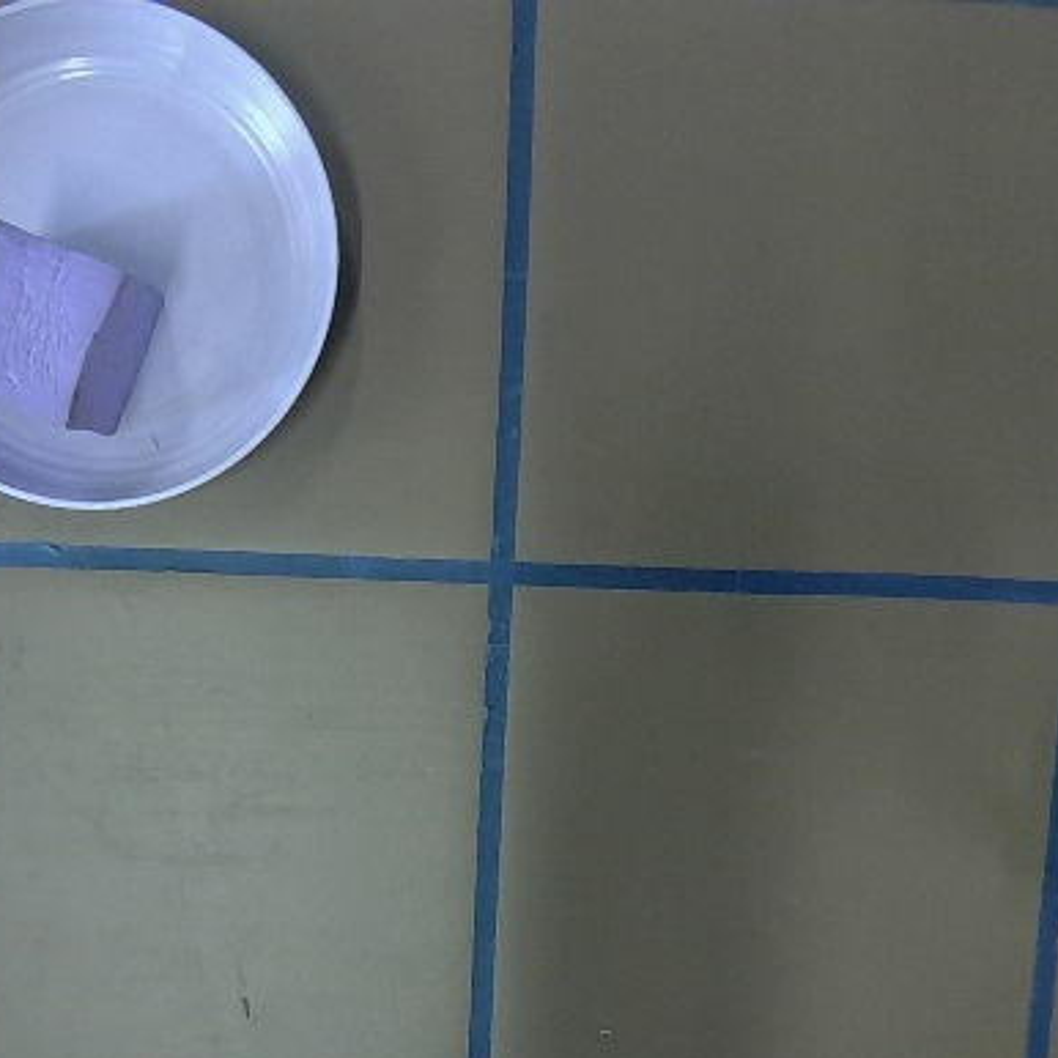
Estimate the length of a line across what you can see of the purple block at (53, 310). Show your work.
Real span ≈ 6.0 cm
Opposite edges: (15, 406), (77, 254)
Span in pixels = sqrt((77 - 15)^2 + (406 - 254)^2) = 164 px
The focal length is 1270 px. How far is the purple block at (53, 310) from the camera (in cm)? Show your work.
Depth = focal length * real span / span in pixels = 1270 * 6.0 / 164 = 46.5 cm
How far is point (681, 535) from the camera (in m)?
0.53
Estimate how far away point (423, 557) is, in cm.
53.3
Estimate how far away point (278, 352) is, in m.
0.52
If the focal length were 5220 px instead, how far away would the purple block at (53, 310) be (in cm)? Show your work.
Depth = focal length * real span / span in pixels = 5220 * 6.0 / 164 = 191.0 cm
